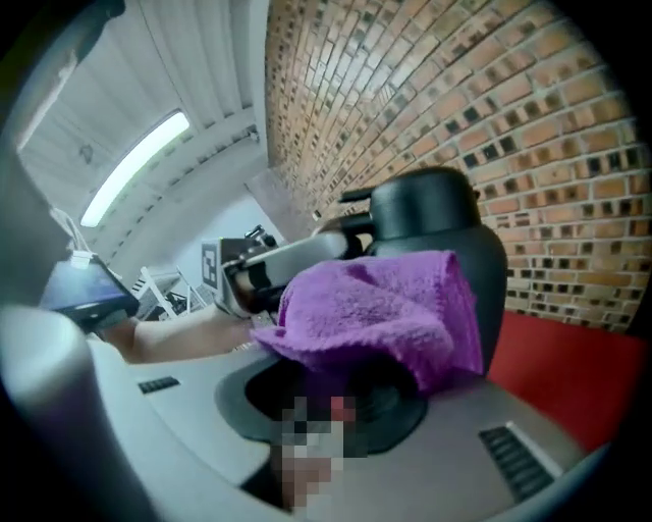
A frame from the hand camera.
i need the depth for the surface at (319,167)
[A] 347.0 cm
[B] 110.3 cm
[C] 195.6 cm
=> B
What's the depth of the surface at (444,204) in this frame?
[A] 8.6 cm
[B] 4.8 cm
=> A
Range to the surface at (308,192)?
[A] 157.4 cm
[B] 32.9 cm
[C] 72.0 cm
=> A
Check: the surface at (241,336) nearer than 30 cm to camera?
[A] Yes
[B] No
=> A
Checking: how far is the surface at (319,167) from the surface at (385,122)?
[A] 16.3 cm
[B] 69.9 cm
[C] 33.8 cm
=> B
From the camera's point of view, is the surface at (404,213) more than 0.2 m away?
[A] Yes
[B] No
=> B
